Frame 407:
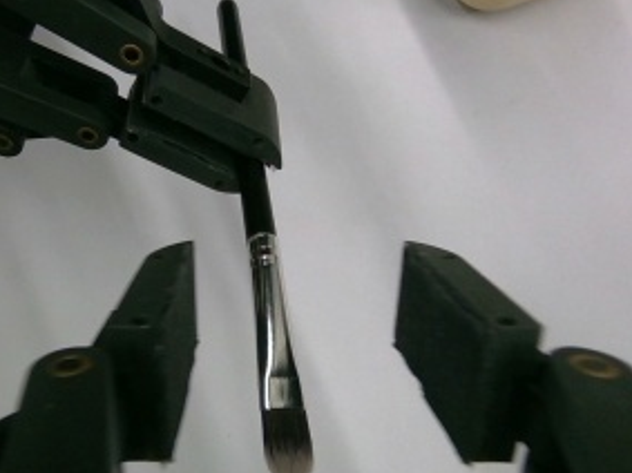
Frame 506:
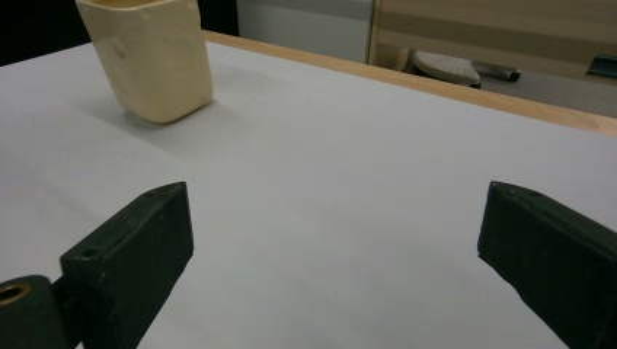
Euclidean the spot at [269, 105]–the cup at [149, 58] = 5 inches
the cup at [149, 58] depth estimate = 11 inches
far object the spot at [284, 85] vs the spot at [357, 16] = the spot at [357, 16]
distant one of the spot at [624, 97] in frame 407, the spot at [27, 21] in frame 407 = the spot at [624, 97] in frame 407
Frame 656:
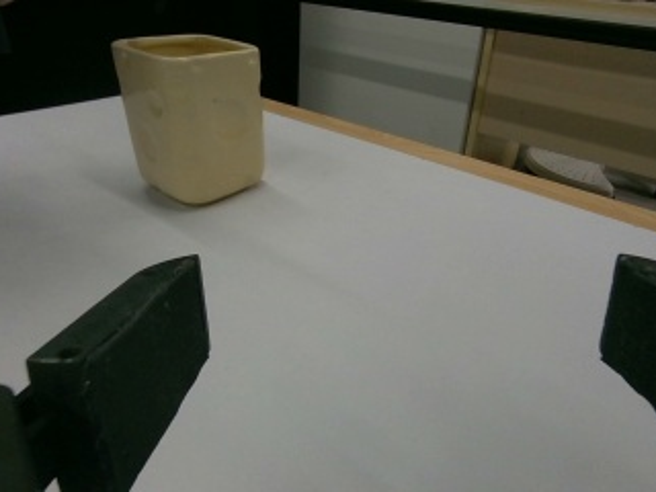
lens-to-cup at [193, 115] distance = 12 inches
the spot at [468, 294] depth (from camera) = 10 inches
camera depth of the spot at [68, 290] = 10 inches
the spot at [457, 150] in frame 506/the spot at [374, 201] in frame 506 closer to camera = the spot at [374, 201] in frame 506
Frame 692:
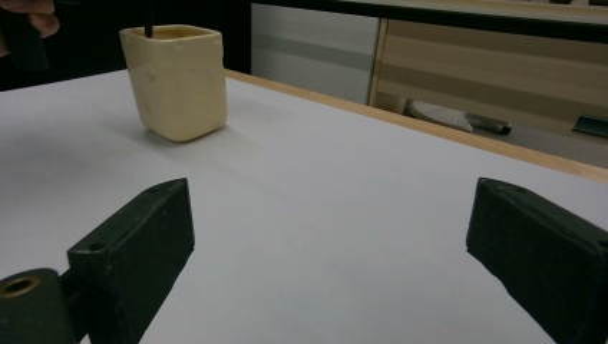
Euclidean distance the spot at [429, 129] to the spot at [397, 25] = 42 inches
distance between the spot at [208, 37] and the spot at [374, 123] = 9 inches
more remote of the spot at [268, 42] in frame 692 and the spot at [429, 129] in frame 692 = the spot at [268, 42] in frame 692
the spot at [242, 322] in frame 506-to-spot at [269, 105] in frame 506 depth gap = 7 inches
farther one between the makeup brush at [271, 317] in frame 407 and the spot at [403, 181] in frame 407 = the spot at [403, 181] in frame 407
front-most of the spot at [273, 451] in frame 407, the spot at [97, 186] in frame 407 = the spot at [273, 451] in frame 407
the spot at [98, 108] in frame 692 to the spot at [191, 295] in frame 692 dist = 14 inches
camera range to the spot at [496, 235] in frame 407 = 9 inches
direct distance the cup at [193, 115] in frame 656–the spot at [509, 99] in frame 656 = 51 inches
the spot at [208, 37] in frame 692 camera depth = 12 inches
